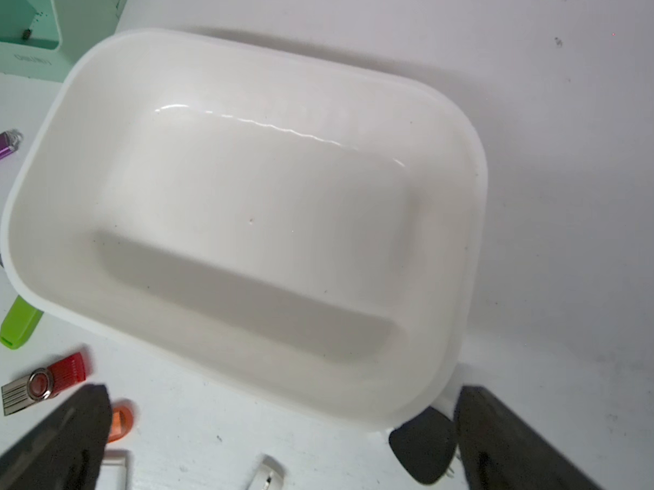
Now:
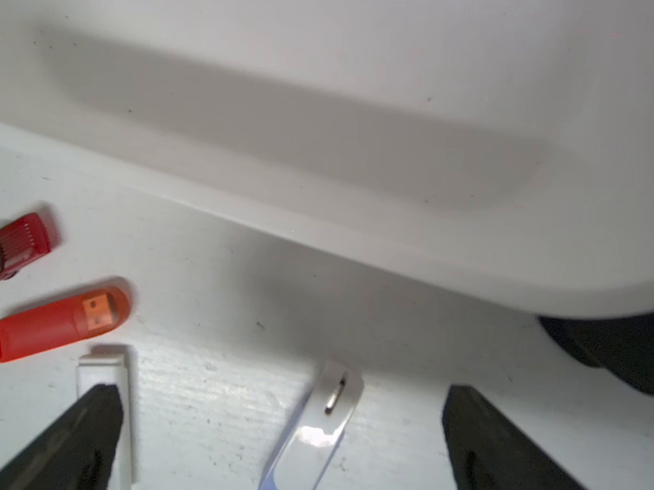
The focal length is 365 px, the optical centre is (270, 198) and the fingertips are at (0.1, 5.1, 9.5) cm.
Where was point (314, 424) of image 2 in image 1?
out of view
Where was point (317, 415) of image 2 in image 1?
out of view
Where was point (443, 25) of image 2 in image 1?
[333, 247]
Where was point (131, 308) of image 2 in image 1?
[134, 422]
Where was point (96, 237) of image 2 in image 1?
[116, 370]
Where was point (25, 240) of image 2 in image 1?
[70, 371]
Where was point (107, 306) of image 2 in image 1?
[119, 420]
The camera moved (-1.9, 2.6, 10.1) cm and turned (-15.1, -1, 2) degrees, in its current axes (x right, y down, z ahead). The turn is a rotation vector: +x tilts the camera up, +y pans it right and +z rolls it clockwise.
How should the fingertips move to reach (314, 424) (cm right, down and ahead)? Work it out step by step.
Match in image 1: out of view, so can't triangulate
Depth ≈ 14.0 cm
Right of the camera ≈ 1.7 cm
Down from the camera ≈ 8.1 cm
Offset = (right, down, depth) - fingertips = (1.7, 8.1, 14.0) - (0.1, 5.1, 9.5) = (1.6, 3.0, 4.5) cm
Would closing now pinch that exact spot? no
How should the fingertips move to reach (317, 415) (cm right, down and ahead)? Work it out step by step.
Match in image 1: out of view, so can't triangulate
Depth ≈ 14.0 cm
Right of the camera ≈ 1.8 cm
Down from the camera ≈ 7.8 cm
Offset = (right, down, depth) - fingertips = (1.8, 7.8, 14.0) - (0.1, 5.1, 9.5) = (1.7, 2.7, 4.5) cm
Would closing now pinch that exact spot? no
